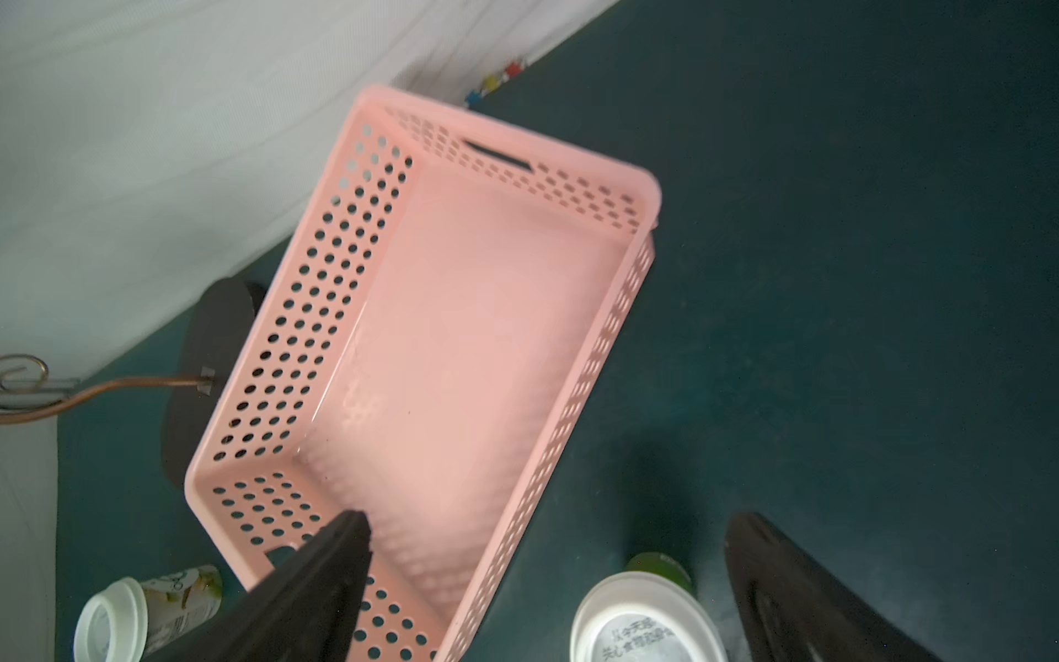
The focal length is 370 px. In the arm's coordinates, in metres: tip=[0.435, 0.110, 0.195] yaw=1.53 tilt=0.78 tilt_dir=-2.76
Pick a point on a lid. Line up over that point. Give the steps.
Lid: at (641, 619)
Going straight down, the gripper lands at: (638, 462)
Offset right in the picture ≈ 0.007 m
Offset up in the picture ≈ -0.059 m
Picture right, in the arm's axes = (cos(yaw), sin(yaw)) = (cos(1.53), sin(1.53)) = (0.041, 0.999)
Picture up, in the arm's axes = (-sin(yaw), cos(yaw)) = (-0.999, 0.041)
Move = offset right × picture right + offset up × picture up = 0.007 × (0.041, 0.999) + (-0.059) × (-0.999, 0.041) = (0.059, 0.005) m
Target = tip + move = (0.435, 0.110) + (0.059, 0.005) = (0.494, 0.115) m
Distance to move = √(0.059² + 0.005²) = 0.059 m
Lined up already (within 0.02 m)? 0.059 ≥ 0.02, so no
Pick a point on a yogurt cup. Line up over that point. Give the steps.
Yogurt cup: at (138, 614)
Going straight down, the gripper lands at: (638, 462)
Offset right in the picture ≈ -0.412 m
Offset up in the picture ≈ -0.129 m
Picture right, in the arm's axes = (cos(yaw), sin(yaw)) = (cos(1.53), sin(1.53)) = (0.041, 0.999)
Picture up, in the arm's axes = (-sin(yaw), cos(yaw)) = (-0.999, 0.041)
Move = offset right × picture right + offset up × picture up = -0.412 × (0.041, 0.999) + (-0.129) × (-0.999, 0.041) = (0.112, -0.417) m
Target = tip + move = (0.435, 0.110) + (0.112, -0.417) = (0.547, -0.307) m
Distance to move = √(0.112² + (-0.417)²) = 0.432 m
Lined up already (within 0.02 m)? 0.432 ≥ 0.02, so no
